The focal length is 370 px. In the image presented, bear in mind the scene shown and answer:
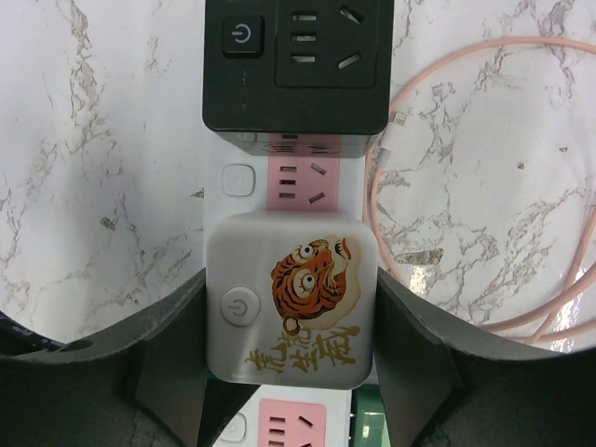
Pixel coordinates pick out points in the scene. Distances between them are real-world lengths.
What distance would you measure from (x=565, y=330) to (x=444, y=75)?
0.498 ft

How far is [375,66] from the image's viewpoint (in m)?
0.11

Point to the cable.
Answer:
[374, 197]

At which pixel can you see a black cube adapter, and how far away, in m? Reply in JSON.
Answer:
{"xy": [296, 65], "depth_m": 0.112}

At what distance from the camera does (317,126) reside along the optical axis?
0.11 metres

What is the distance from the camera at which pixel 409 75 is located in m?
0.20

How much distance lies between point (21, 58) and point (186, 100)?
4.18 inches

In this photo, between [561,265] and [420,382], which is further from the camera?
[561,265]

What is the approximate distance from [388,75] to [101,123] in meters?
0.18

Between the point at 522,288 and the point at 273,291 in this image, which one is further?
the point at 522,288

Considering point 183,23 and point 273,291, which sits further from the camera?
point 183,23

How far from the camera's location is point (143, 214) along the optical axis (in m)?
0.21

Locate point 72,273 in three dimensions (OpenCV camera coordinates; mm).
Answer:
(-138, 30, 221)

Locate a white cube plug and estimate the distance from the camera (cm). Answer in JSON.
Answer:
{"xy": [291, 298], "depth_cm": 11.6}

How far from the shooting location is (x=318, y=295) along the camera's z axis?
0.12 meters

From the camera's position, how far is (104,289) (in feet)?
0.72

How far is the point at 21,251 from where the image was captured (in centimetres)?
22.4

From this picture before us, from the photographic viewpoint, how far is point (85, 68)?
21.3cm

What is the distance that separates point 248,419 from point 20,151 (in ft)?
0.68

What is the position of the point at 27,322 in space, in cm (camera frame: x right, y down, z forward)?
(-16.9, 6.2, 22.7)
